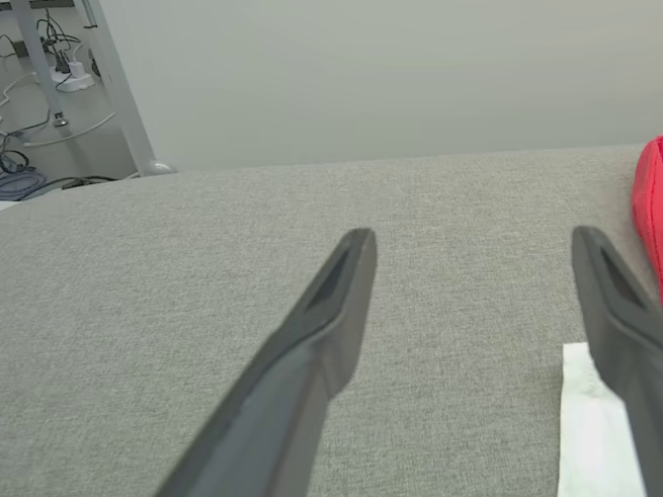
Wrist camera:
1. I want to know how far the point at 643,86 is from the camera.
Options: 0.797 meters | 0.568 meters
0.568 meters
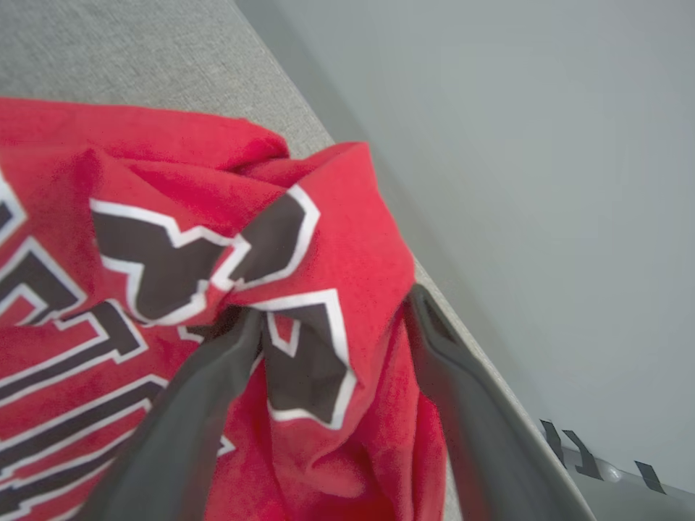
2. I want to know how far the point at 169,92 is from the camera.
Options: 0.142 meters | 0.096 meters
0.142 meters
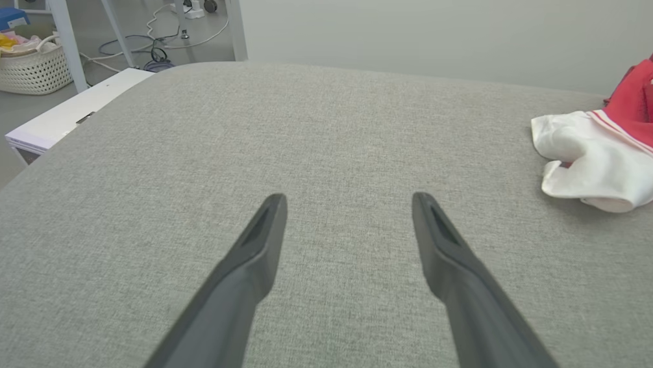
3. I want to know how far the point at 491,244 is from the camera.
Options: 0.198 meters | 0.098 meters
0.198 meters
